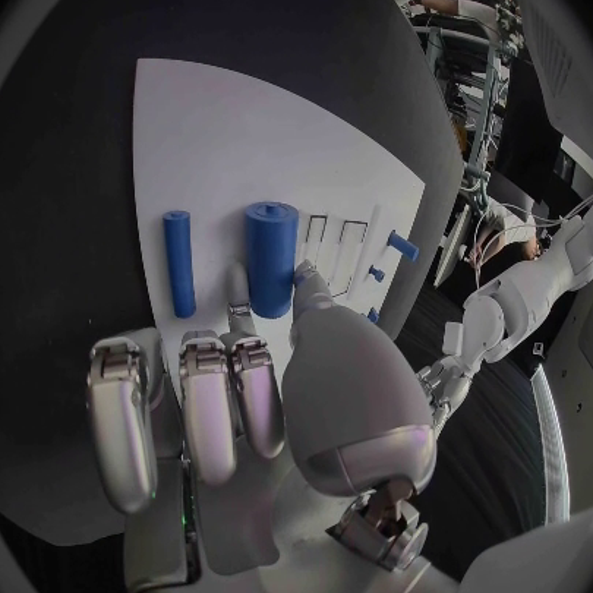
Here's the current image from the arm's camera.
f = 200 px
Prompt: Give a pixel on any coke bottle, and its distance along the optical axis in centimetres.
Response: No coke bottle in view, so I can't say.

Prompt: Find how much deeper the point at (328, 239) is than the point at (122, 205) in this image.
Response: 11.3cm more distance.

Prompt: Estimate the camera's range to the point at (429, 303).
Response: Around 184.8cm.

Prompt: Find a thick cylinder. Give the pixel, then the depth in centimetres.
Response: (271, 258), 11.7cm

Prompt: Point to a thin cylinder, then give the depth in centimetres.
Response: (177, 264), 9.4cm

